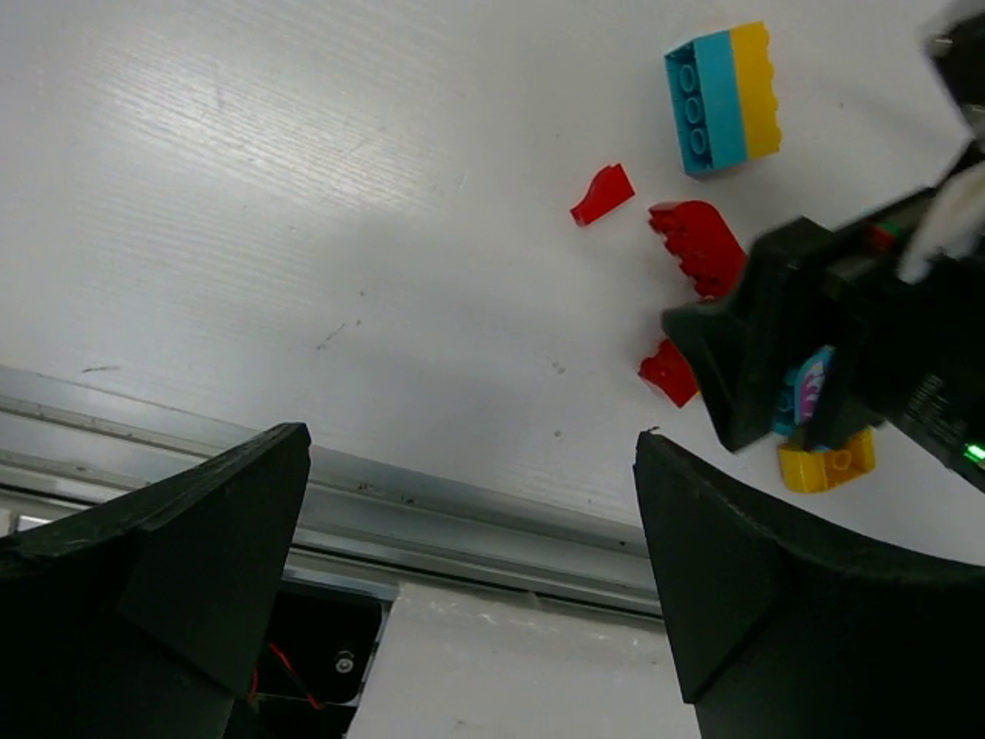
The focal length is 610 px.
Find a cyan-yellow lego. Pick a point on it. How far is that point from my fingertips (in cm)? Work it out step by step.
Where the fingertips would meet: at (467, 442), depth: about 14.9 cm
Cyan-yellow lego: at (719, 76), depth: about 29.7 cm
Ahead = object depth - fingertip depth = 29.7 - 14.9 = 14.8 cm
Right of the fingertips: about 11.9 cm
Down from the fingertips: about -16.5 cm
Straight-line distance = sqrt(ahead^2 + right^2 + down^2) = sqrt(14.8^2 + 11.9^2 + (-16.5)^2) = 25.2 cm
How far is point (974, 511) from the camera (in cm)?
44.3
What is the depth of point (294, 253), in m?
0.309
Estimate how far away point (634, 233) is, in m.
0.341
